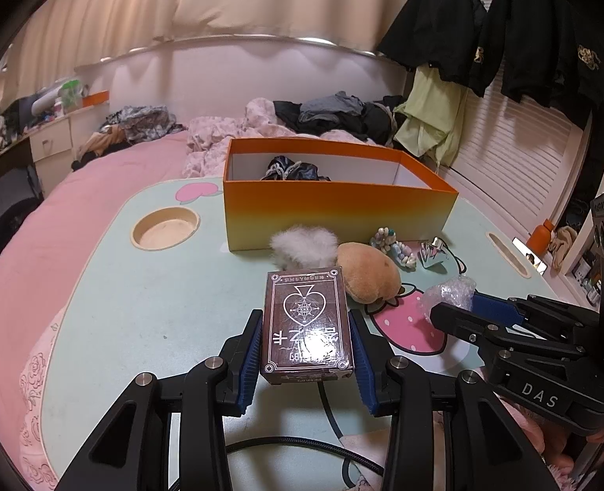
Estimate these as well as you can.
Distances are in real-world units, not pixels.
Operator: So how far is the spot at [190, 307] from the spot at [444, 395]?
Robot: The spot at [190, 307] and the spot at [444, 395] sit about 6.4 in from each other.
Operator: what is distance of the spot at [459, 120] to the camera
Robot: The distance from the camera to the spot at [459, 120] is 32.2 in.
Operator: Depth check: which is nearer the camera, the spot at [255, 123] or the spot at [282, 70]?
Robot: Of the spot at [282, 70] and the spot at [255, 123], the one nearer the lens is the spot at [255, 123].
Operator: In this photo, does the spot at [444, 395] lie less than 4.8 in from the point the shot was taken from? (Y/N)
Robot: Y
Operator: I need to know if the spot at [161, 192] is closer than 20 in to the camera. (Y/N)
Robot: Y
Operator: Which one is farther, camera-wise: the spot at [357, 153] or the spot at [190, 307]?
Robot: Seen from the camera, of the spot at [357, 153] and the spot at [190, 307] the further one is the spot at [357, 153].
